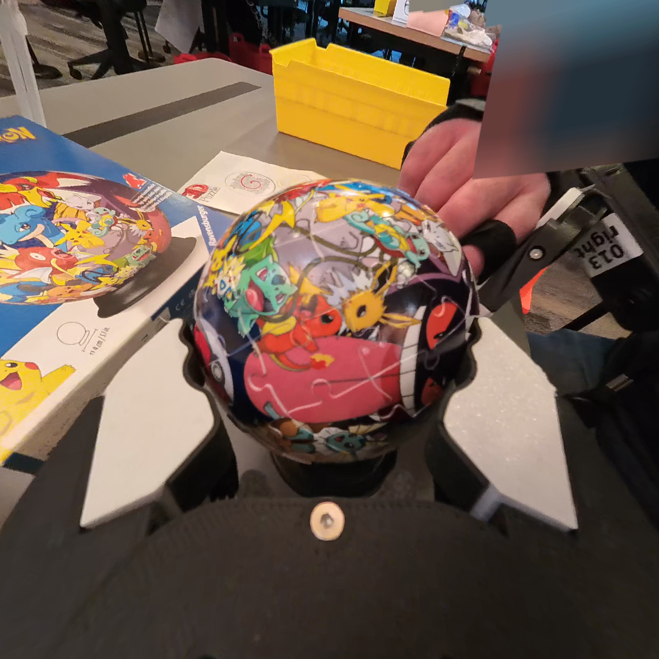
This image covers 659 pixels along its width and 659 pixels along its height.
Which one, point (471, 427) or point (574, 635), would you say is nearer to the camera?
point (574, 635)

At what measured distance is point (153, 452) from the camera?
0.211 ft

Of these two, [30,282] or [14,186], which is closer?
[30,282]

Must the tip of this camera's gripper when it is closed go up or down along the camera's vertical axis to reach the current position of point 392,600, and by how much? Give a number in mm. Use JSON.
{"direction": "down", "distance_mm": 50}

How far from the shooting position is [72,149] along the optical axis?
8.32 inches

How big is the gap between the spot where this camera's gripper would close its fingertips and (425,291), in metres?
0.062

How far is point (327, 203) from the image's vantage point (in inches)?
3.70

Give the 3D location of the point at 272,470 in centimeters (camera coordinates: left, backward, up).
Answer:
(3.6, -17.3, -8.8)

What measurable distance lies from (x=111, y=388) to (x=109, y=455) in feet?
0.080

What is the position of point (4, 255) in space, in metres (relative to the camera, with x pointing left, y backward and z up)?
(0.178, -0.152, 0.041)

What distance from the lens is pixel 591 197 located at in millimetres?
158

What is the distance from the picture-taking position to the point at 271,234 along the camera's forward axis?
91mm

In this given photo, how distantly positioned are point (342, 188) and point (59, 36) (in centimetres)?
463.4

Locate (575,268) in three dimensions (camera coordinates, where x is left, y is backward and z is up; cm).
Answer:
(-164.1, -184.7, 40.9)

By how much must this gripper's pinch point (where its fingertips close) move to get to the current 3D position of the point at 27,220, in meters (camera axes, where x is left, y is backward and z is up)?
(0.183, -0.024, 0.056)

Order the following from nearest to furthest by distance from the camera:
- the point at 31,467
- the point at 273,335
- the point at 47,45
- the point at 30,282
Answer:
the point at 273,335 < the point at 31,467 < the point at 30,282 < the point at 47,45

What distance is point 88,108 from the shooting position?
0.420m

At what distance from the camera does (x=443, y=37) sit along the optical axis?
1399mm

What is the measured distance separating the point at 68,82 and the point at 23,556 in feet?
11.173

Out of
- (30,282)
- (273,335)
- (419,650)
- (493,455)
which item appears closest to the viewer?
(419,650)

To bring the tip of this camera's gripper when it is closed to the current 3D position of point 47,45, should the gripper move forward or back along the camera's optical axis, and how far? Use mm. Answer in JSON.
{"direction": "forward", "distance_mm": 2366}

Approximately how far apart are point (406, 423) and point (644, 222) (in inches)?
7.80

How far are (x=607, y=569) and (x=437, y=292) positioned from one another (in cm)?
6.9

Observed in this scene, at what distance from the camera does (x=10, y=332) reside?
0.132 meters

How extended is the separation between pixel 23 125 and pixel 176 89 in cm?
45.7

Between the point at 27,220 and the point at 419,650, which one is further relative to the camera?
the point at 27,220

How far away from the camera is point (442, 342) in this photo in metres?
0.093
